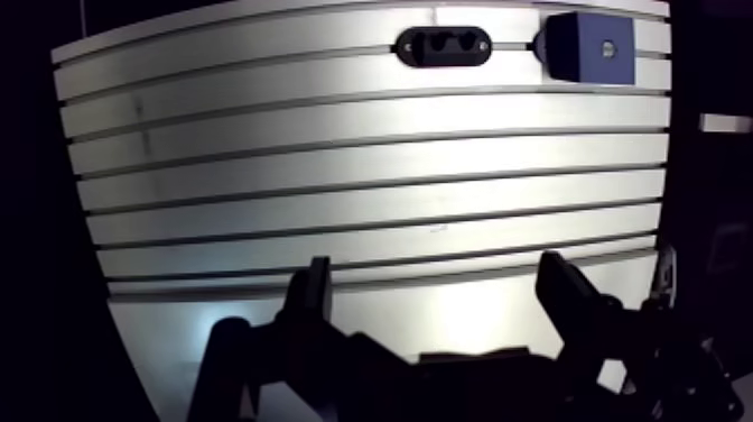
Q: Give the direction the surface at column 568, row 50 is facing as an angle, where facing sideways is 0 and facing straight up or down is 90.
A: 4°
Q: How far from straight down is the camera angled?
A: 20°
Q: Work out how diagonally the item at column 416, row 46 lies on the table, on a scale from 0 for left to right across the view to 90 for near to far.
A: 3°
